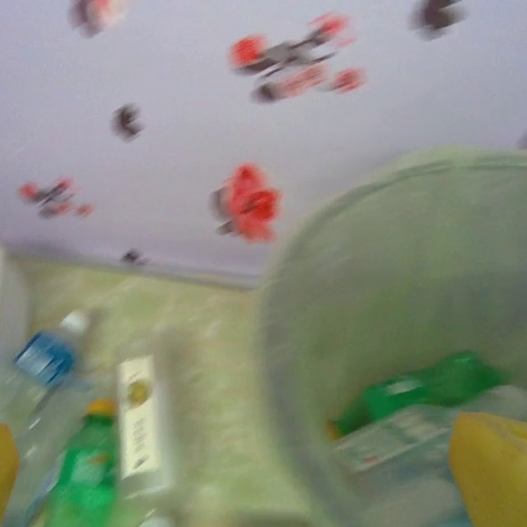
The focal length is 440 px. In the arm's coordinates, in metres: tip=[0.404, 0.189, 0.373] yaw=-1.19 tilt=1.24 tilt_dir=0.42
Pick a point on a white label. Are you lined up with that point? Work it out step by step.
White label: pixel (136, 376)
Spot straight below the gripper: below the image
Error right in the image ≈ -0.137 m
Error up in the image ≈ 0.213 m
Image right, in the arm's axes = (cos(yaw), sin(yaw)) = (cos(-1.19), sin(-1.19)) = (0.372, -0.928)
Image up, in the arm's axes = (-sin(yaw), cos(yaw)) = (0.928, 0.372)
Move = error right · image right + error up · image up = -0.137 · (0.372, -0.928) + 0.213 · (0.928, 0.372) = (0.147, 0.206) m
New position = tip + move = (0.404, 0.189) + (0.147, 0.206) = (0.551, 0.395) m
Distance to move = √(0.147² + 0.206²) = 0.253 m
Lined up (within 0.02 m)? 0.253 ≥ 0.02, so no
